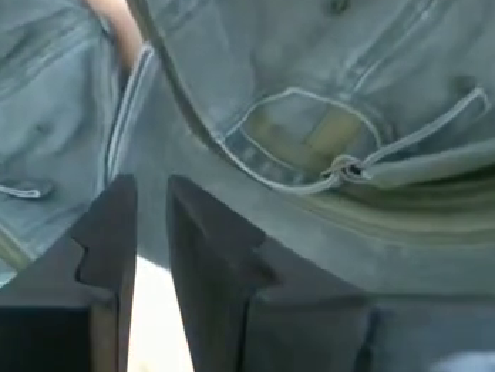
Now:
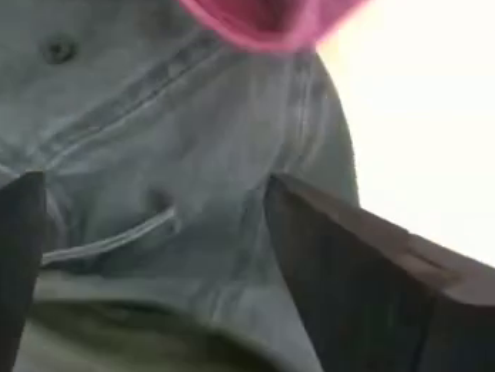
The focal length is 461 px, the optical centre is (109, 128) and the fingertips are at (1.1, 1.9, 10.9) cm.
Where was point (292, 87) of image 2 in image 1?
out of view
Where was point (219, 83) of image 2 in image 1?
out of view
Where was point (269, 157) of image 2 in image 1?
out of view
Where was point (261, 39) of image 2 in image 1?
out of view
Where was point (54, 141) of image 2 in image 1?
[357, 67]
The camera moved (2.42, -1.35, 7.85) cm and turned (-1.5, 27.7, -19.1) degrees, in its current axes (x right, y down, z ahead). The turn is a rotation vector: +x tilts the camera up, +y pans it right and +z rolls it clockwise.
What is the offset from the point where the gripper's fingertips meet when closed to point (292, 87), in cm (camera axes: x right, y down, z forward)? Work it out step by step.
Match in image 1: out of view, so can't triangulate
Depth ≈ 14.7 cm
Right of the camera = (x - centre x) * depth / focal length = (292 - 109) * 14.7 / 461 = 5.8 cm
Down from the camera = (y - centre y) * depth / focal length = (87 - 128) * 14.7 / 461 = -1.3 cm
From the fingertips = (right, down, depth) - fingertips = (5.8, -1.3, 14.7) - (1.1, 1.9, 10.9) = (4.7, -3.2, 3.8) cm
Between the fingers? no
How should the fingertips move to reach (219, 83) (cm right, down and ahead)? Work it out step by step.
Match in image 1: out of view, so can't triangulate
Depth ≈ 14.6 cm
Right of the camera = (x - centre x) * depth / focal length = (219 - 109) * 14.6 / 461 = 3.5 cm
Down from the camera = (y - centre y) * depth / focal length = (83 - 128) * 14.6 / 461 = -1.4 cm
From the fingertips = (right, down, depth) - fingertips = (3.5, -1.4, 14.6) - (1.1, 1.9, 10.9) = (2.4, -3.3, 3.7) cm
Between the fingers? no
